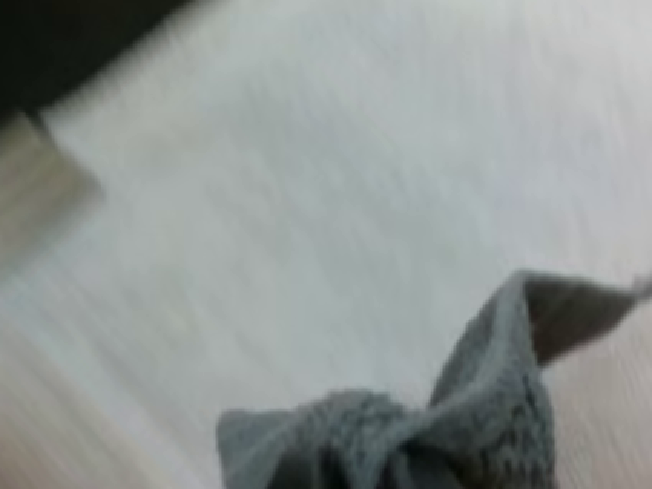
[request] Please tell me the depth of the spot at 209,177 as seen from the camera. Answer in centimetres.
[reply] Approximately 55.0 centimetres
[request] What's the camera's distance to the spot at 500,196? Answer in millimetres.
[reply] Approximately 506 millimetres
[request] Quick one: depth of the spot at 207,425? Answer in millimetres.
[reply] Approximately 464 millimetres
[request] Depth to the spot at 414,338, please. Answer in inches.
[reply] Approximately 18.5 inches
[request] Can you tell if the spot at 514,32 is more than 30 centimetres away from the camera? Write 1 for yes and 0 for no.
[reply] 1
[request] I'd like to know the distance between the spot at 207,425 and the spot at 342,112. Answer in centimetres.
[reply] Approximately 20.5 centimetres
